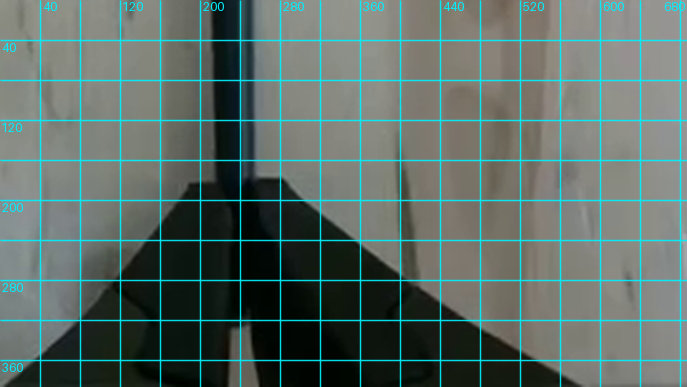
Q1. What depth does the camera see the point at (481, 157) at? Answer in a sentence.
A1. The scene depth at the point at (481, 157) is 12.0 cm.

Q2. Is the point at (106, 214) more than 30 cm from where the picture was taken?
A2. no

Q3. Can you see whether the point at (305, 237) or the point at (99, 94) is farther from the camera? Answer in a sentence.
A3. Between the point at (305, 237) and the point at (99, 94), the more distant from the lens is the point at (99, 94).

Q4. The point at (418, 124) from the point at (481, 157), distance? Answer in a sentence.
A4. Measured in 3D, the distance from the point at (418, 124) to the point at (481, 157) is 1.0 cm.

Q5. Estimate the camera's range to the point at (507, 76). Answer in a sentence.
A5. From the viewpoint of this photo, the point at (507, 76) is 12.1 cm away.

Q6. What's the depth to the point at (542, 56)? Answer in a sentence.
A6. Along the camera's viewing axis, the point at (542, 56) is 12.2 cm out.

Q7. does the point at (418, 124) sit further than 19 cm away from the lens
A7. no

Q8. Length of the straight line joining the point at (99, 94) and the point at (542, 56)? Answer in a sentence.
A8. The 3D distance between the point at (99, 94) and the point at (542, 56) comes to 6.3 cm.

